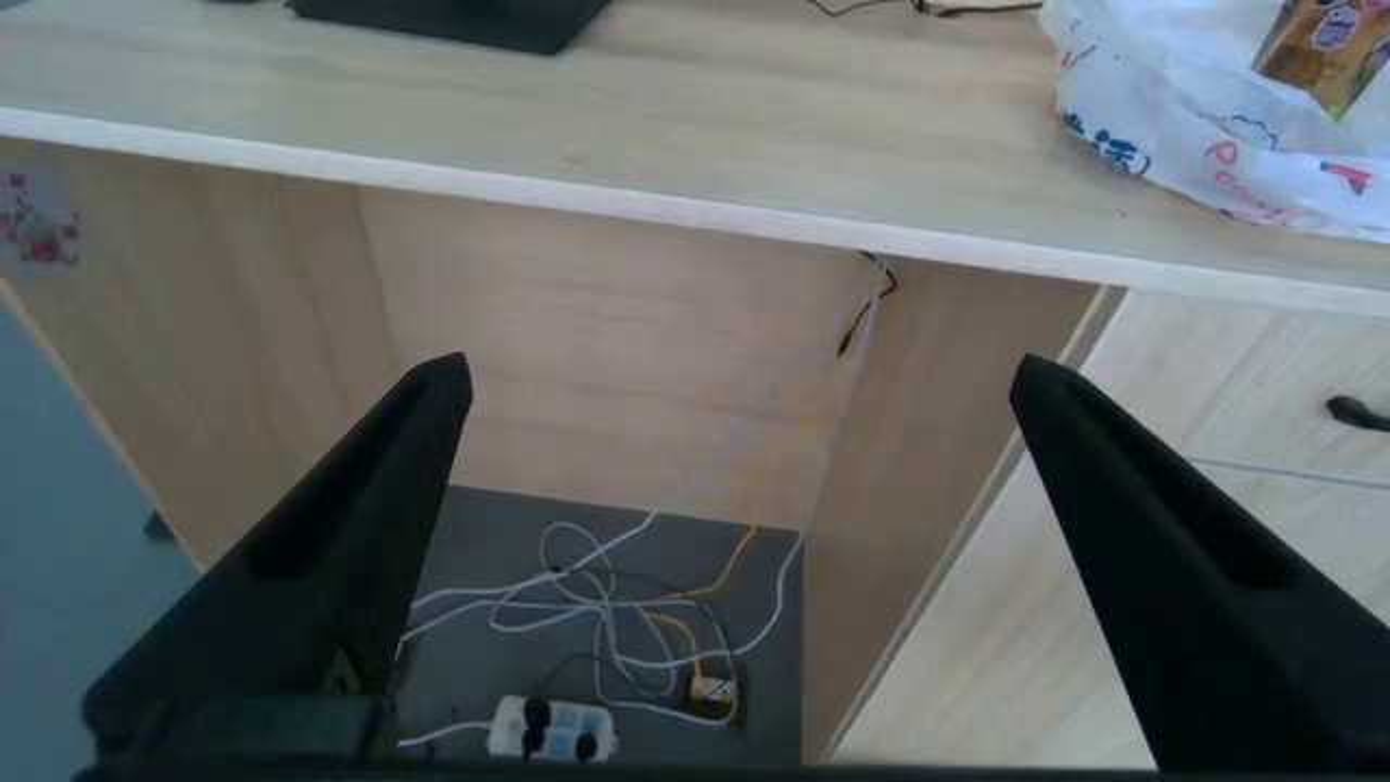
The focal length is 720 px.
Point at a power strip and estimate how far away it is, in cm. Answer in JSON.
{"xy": [557, 730], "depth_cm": 105.2}
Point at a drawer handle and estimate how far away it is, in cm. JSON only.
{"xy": [1349, 409], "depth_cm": 45.3}
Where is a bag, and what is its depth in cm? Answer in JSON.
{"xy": [1208, 129], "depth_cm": 42.0}
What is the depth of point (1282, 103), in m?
0.40
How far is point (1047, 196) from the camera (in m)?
0.45
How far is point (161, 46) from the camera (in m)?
0.49
